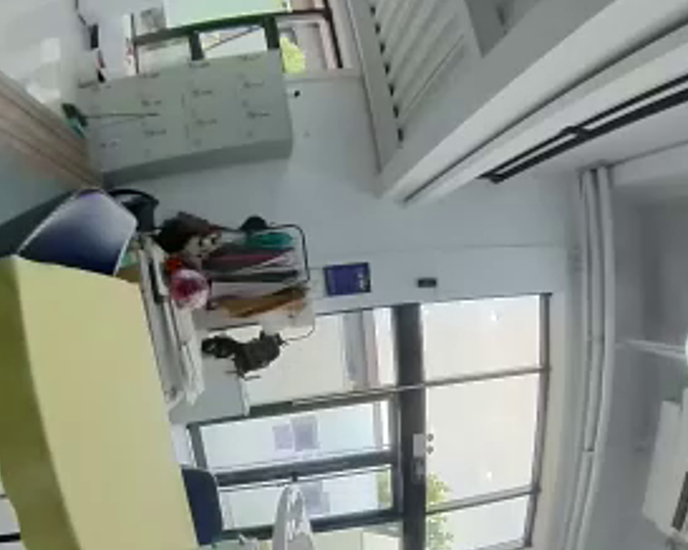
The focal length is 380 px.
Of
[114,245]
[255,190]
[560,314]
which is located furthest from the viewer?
[560,314]

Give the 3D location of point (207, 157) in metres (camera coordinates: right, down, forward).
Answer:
(-1.179, -1.112, 3.480)

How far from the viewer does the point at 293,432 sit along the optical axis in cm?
397.1

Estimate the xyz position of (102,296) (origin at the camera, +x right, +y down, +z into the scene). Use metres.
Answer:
(-0.554, 0.018, 0.797)

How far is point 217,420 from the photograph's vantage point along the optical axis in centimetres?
379.6

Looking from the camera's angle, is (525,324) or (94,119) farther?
(525,324)

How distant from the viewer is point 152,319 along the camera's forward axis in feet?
7.85

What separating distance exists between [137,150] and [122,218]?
110.78 inches

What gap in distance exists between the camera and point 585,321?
422.4 centimetres

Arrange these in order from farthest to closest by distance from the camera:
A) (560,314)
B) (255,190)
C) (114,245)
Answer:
(560,314) > (255,190) > (114,245)

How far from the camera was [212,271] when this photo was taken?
3.11m

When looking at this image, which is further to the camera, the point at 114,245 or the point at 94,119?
the point at 94,119

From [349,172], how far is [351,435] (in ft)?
9.17

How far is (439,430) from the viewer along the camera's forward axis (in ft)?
14.09

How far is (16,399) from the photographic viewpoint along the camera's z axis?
0.44 metres

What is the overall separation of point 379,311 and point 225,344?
5.723ft

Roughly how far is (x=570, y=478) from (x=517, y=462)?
72.1 centimetres

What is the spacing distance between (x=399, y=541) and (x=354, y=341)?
105.03 inches

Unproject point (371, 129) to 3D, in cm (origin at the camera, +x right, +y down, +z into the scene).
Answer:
(29.6, -146.7, 408.9)

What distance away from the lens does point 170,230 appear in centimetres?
315.0

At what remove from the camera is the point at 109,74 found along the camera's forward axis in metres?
3.41

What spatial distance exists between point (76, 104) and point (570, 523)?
7.17 metres
